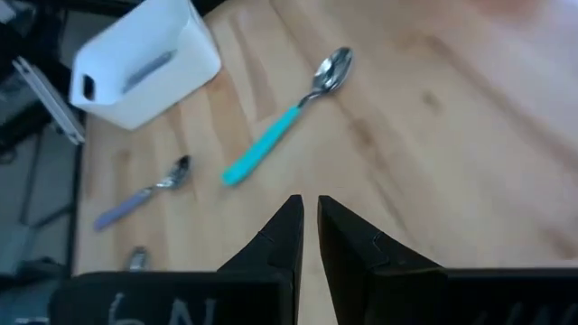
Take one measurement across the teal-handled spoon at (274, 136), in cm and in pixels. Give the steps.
Physical span ~ 19.3 cm
Opposite edges: (231, 185), (352, 50)
Apparent span = sqrt((352 - 231)**2 + (185 - 50)**2) = 181 px
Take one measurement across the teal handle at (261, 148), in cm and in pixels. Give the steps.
Physical span ~ 11.2 cm
Opposite edges: (225, 184), (300, 110)
Apparent span = sqrt((300 - 225)**2 + (184 - 110)**2) = 105 px
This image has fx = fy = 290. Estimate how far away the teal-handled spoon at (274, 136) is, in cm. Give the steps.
Distance = focal length * physical span / apparent span = 290 * 19.3 / 181 = 30.9 cm
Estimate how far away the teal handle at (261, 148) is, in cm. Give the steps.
Distance = focal length * physical span / apparent span = 290 * 11.2 / 105 = 30.9 cm
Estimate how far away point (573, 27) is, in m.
0.244
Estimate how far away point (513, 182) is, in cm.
21.3
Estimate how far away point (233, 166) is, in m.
0.310
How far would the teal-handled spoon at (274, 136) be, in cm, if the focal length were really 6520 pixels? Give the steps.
Distance = focal length * physical span / apparent span = 6520 * 19.3 / 181 = 695.2 cm
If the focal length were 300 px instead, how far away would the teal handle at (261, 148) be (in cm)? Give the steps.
Distance = focal length * physical span / apparent span = 300 * 11.2 / 105 = 32.0 cm
